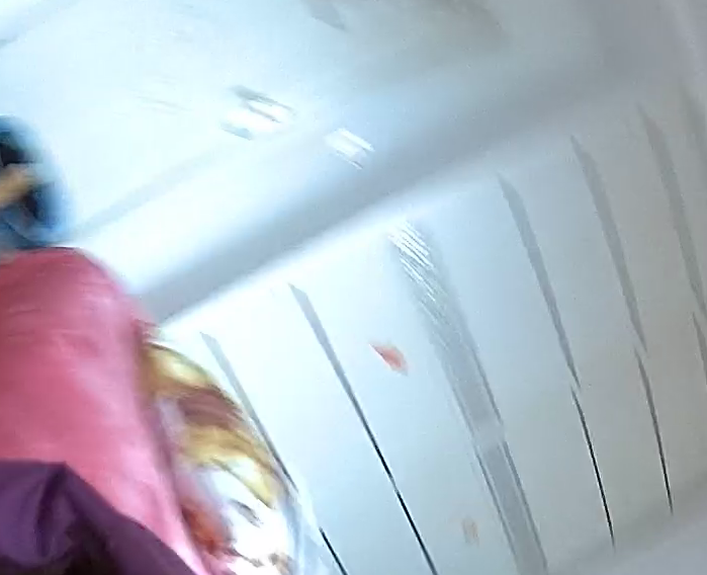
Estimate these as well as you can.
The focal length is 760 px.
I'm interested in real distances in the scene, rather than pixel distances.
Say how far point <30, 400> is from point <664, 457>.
Straight line: 2731mm.
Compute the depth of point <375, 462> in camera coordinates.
Depth: 2434mm.
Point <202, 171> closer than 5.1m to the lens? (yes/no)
yes
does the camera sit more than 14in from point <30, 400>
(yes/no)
yes
